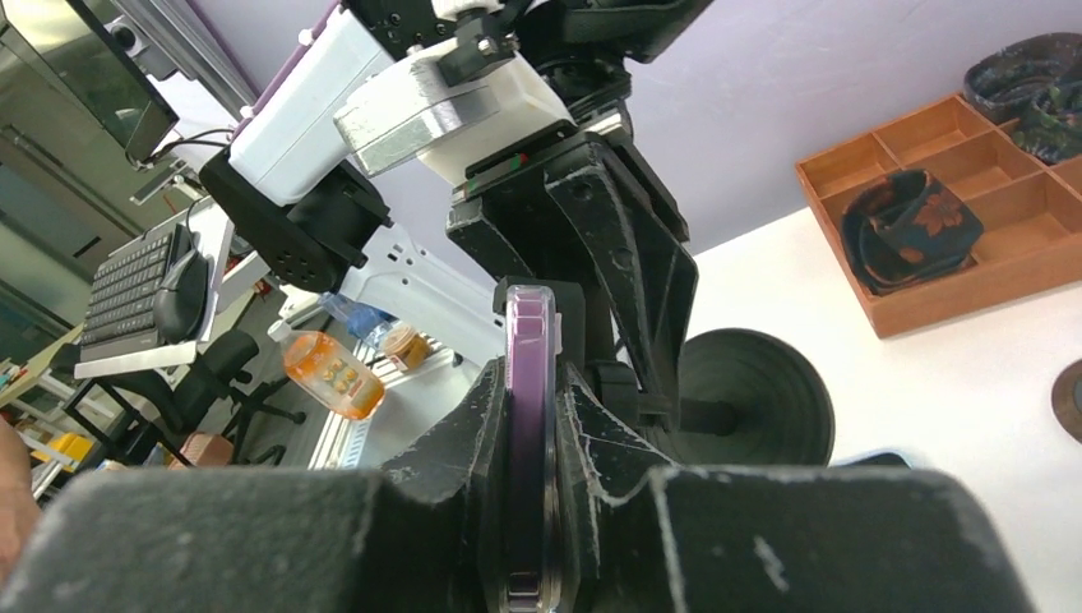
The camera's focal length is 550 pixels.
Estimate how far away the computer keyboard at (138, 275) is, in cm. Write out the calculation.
Actual size ≈ 16.5 cm
Opposite edges: (116, 355), (152, 230)
Apparent size = sqrt((152 - 116)^2 + (355 - 230)^2) = 130 px
Distance = focal length * actual size / apparent size = 550 * 16.5 / 130 = 69.8 cm
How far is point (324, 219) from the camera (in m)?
0.419
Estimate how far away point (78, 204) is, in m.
4.377
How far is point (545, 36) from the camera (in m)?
0.255
